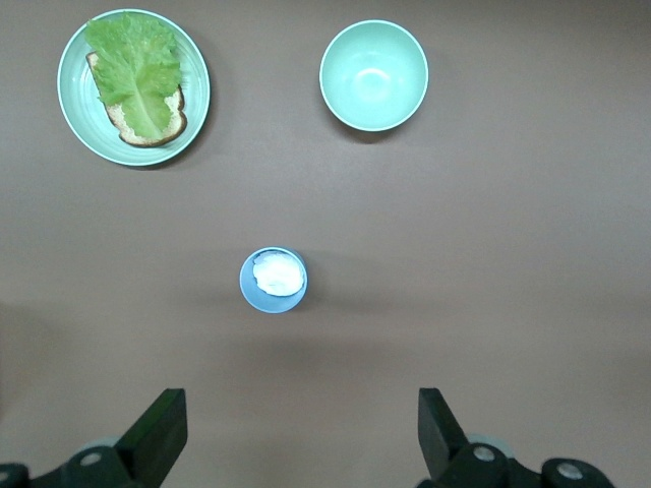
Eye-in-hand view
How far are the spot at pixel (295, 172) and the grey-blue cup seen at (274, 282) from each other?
158 millimeters
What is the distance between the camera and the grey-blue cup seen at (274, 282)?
564 millimeters
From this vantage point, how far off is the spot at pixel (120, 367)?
587 millimeters
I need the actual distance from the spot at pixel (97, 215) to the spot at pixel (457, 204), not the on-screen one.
514 millimeters
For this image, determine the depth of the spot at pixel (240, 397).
593 millimeters
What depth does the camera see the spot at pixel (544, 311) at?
578 millimeters
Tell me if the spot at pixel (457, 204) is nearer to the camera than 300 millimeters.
nope
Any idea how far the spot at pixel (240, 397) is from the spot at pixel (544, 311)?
471 millimeters
